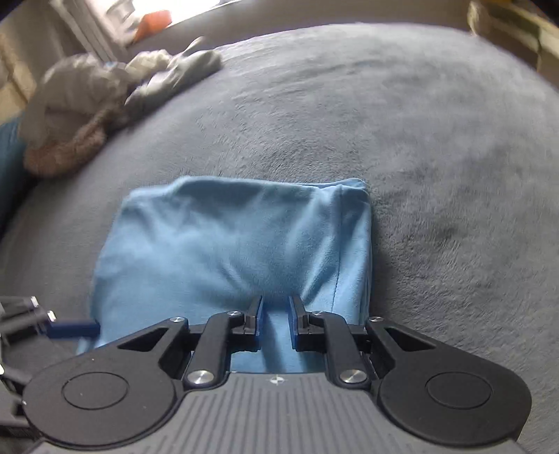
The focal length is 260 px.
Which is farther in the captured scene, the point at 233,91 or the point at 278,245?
the point at 233,91

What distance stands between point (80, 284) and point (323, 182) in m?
0.278

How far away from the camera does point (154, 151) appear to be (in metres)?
0.331

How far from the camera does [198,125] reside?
0.340m

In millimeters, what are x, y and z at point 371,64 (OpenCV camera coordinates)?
(160, -297, 348)

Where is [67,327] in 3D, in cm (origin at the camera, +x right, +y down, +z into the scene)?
(-18.0, 7.5, 16.0)

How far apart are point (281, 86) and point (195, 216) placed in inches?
10.54

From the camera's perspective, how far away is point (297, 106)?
30.4 centimetres

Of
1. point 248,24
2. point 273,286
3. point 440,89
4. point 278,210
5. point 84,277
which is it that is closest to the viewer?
point 273,286

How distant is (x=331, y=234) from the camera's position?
169mm

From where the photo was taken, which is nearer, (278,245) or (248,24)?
(278,245)

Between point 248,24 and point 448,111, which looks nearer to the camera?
point 448,111

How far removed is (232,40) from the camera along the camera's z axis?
1171mm

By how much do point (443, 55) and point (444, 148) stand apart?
0.361 meters

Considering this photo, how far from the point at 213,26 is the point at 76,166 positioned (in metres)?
1.288

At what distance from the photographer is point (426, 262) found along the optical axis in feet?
0.522

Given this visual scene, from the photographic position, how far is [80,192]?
348mm

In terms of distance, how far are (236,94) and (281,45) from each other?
283 millimetres

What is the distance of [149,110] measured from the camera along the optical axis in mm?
451

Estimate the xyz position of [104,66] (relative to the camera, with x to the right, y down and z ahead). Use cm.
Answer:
(-45.0, -45.1, 45.3)

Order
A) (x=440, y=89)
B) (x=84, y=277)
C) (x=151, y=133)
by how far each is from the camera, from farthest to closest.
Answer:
(x=151, y=133), (x=440, y=89), (x=84, y=277)

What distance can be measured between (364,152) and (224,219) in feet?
0.471

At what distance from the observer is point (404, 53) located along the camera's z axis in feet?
1.184
